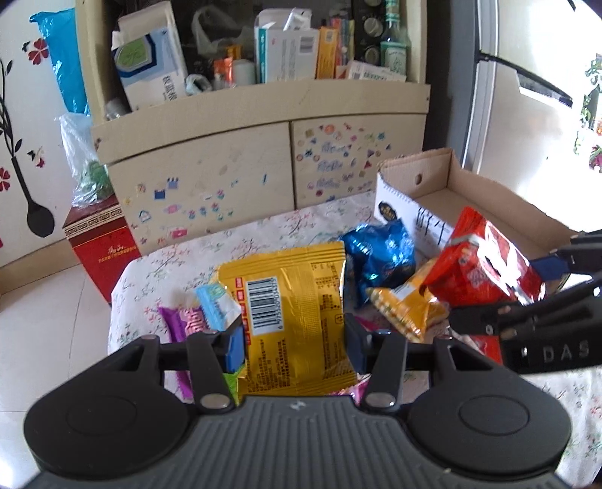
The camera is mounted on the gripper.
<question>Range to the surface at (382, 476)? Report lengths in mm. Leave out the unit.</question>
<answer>37</answer>
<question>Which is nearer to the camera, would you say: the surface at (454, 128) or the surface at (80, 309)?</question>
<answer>surface at (454, 128)</answer>
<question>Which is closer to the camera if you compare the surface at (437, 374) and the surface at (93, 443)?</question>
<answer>surface at (93, 443)</answer>
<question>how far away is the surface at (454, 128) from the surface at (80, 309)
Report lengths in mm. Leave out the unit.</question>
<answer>1083</answer>
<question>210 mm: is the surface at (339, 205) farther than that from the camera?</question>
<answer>yes</answer>
